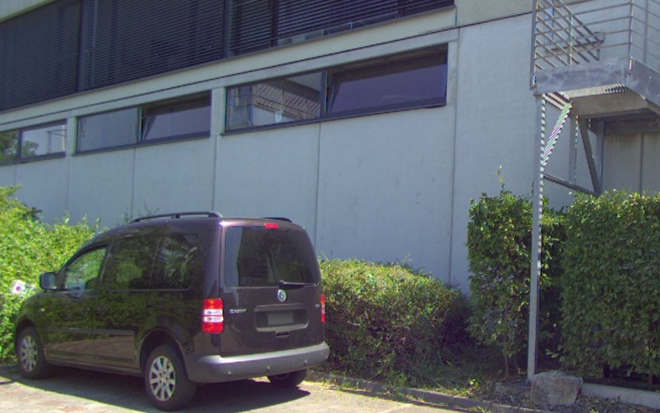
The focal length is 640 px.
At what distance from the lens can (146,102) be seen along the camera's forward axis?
16874mm

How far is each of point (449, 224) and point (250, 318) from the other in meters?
4.42

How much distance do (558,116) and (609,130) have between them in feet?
2.56

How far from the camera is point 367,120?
1104cm

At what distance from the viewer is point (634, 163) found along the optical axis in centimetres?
800

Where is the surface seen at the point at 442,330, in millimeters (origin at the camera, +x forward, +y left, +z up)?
(8122, -1465, -1543)

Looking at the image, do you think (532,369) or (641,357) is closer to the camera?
(641,357)

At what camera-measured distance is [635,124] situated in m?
8.00

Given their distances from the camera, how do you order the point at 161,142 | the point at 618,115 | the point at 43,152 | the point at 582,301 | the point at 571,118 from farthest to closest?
the point at 43,152 > the point at 161,142 > the point at 618,115 > the point at 571,118 > the point at 582,301

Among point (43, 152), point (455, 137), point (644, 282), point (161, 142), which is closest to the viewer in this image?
point (644, 282)

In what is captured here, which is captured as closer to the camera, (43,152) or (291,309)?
(291,309)

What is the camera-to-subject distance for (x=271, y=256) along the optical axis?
260 inches

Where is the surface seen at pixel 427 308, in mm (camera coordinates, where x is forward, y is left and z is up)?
(7723, -1210, -1199)

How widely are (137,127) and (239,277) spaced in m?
10.4

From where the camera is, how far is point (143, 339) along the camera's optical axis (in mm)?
6628

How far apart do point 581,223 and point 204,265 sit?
12.1 feet

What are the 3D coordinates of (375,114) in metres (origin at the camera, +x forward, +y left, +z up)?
(10.98, -0.79, 1.48)

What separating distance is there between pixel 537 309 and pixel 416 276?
5.66ft

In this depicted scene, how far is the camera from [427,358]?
24.4 feet

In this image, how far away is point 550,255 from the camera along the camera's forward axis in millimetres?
7302

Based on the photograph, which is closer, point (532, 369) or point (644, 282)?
point (644, 282)

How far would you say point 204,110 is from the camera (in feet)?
45.2

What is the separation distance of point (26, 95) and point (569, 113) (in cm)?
1669
